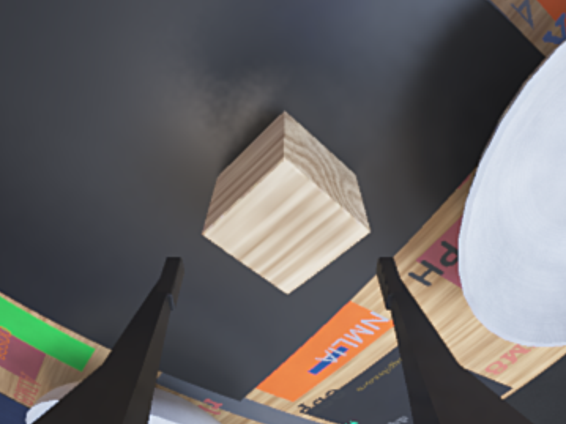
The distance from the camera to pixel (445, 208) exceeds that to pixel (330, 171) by 1.5 inches.
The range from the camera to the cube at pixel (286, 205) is 5.9 inches.
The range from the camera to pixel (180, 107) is 6.9 inches.
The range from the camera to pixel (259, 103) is 6.9 inches.
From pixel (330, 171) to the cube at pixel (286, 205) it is 1.1 inches.
